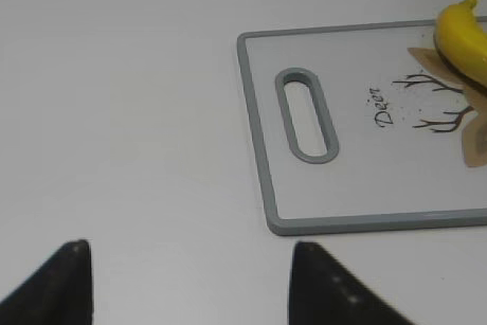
* **fingertip distance (the glossy yellow plastic banana) (inches):** 16.5
* **distance, fingertips to the grey-rimmed white cutting board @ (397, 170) (inches):** 12.9
